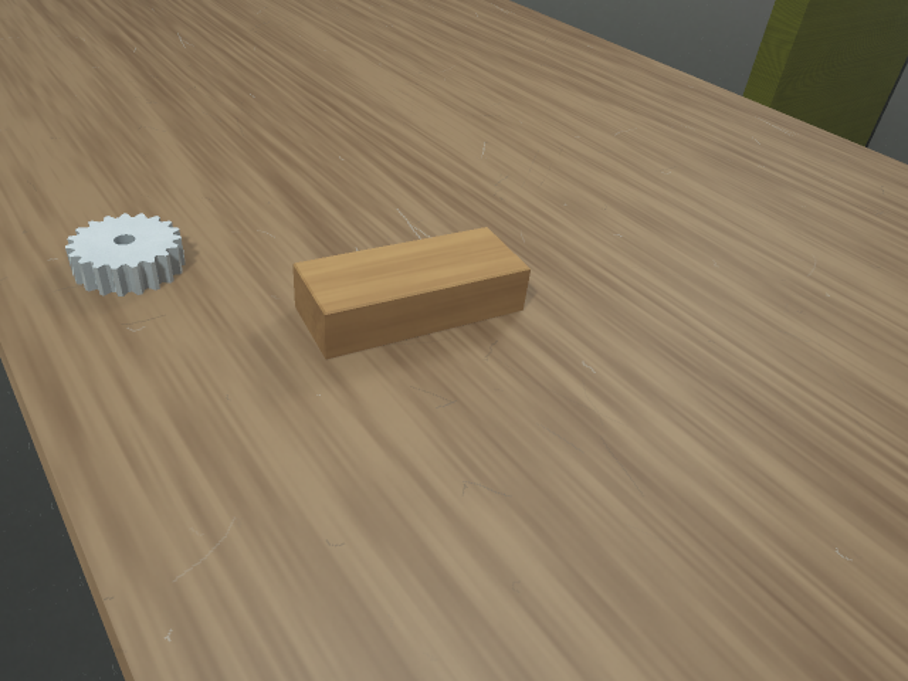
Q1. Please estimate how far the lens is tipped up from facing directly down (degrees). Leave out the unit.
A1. 52

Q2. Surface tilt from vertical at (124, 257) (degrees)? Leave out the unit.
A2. 90

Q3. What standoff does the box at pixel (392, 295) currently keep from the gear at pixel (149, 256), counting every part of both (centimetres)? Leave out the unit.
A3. 6.0

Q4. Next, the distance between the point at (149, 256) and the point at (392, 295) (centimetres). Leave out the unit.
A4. 11.6

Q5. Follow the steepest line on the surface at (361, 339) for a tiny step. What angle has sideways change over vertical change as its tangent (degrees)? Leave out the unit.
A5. 0

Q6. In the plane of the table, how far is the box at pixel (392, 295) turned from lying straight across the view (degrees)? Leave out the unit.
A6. 28

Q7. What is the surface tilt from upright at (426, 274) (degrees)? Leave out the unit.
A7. 90

